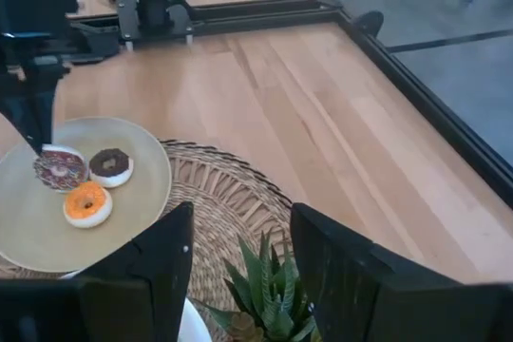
**How far are you from the green sprig at column 269, row 294? Measure from the fingertips. (in cm) Just the number.**
12.8

